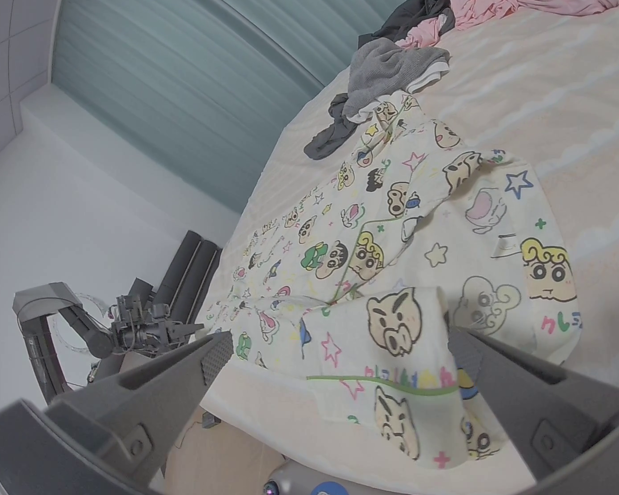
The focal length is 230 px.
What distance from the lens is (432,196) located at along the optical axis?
18.8 centimetres

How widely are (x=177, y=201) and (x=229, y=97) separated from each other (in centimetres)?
116.5

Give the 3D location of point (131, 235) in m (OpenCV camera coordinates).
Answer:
(-1.618, -0.065, 1.819)

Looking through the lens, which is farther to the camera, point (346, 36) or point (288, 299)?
point (346, 36)

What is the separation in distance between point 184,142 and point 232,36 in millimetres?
1062

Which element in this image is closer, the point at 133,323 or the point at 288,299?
the point at 288,299

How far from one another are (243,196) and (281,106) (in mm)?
1089

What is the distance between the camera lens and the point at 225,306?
472 mm

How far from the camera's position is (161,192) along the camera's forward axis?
6.664 ft

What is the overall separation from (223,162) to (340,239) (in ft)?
6.802

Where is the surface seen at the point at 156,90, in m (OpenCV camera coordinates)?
(-1.302, -1.228, 1.442)

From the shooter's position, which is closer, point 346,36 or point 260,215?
point 260,215

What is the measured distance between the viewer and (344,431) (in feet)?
0.557

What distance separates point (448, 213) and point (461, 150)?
0.065m

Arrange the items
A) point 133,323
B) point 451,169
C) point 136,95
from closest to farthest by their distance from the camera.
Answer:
point 451,169 → point 133,323 → point 136,95

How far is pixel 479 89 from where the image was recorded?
20.2 centimetres

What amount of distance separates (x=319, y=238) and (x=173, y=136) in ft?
7.074

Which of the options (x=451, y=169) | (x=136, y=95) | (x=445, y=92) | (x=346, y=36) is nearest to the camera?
(x=451, y=169)

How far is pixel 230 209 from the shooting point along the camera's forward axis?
99.28 inches

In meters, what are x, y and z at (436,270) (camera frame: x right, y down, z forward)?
(0.102, 0.021, 0.171)

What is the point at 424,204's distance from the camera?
195 mm

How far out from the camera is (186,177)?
7.159ft

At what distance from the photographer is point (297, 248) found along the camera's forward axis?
397 mm
